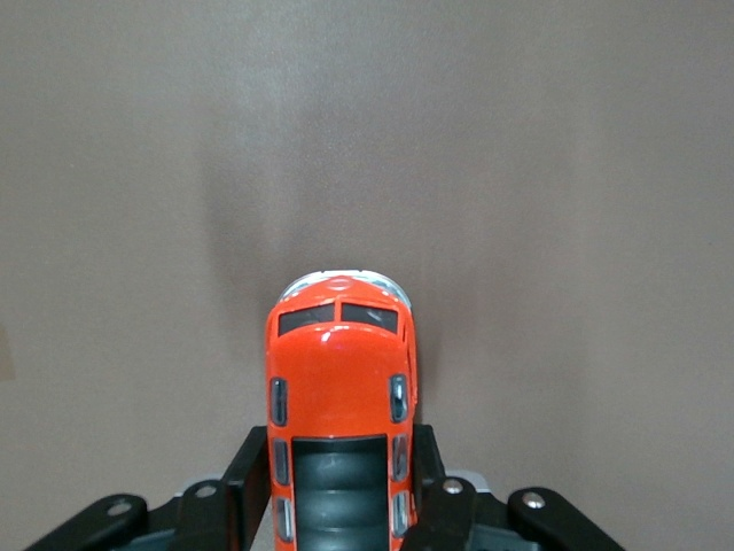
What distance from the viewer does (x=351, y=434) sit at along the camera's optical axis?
0.125m

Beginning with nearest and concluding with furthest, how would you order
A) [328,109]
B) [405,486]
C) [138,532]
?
[138,532]
[405,486]
[328,109]

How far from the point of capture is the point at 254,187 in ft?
0.555

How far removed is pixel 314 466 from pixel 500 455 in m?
0.092

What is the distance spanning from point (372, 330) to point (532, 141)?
0.330ft

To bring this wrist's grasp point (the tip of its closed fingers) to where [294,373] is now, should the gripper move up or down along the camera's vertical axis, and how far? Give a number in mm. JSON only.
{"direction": "up", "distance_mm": 36}

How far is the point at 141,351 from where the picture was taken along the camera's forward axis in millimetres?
175

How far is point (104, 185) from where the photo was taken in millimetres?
168

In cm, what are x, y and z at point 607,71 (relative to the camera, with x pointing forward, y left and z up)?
(16.7, -9.0, 7.9)

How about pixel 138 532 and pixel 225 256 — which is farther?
pixel 225 256

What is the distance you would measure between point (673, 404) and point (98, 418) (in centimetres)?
23.4

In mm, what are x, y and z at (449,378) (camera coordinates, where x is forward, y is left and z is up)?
(178, -31, -39)

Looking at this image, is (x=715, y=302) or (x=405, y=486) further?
(x=715, y=302)

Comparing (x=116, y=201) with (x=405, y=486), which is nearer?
(x=405, y=486)

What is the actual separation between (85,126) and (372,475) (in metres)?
0.162

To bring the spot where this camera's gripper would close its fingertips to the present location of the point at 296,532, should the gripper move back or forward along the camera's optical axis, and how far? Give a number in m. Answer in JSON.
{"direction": "back", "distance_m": 0.039}

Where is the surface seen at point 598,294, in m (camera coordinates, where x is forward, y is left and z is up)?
(0.176, -0.090, -0.006)

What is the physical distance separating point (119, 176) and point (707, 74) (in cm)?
22.7

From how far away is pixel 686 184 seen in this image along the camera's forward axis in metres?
0.172

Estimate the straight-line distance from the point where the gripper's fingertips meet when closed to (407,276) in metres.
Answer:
0.069

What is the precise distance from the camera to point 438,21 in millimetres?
164

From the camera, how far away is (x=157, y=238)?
0.560ft

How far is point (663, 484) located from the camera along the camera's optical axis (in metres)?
0.184

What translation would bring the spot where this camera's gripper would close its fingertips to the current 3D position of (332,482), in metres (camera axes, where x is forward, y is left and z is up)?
(-0.040, 0.001, 0.005)

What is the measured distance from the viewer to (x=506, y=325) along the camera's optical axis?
0.176 m

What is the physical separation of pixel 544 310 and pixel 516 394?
0.117ft

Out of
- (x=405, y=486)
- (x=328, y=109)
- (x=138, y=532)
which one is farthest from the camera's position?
(x=328, y=109)
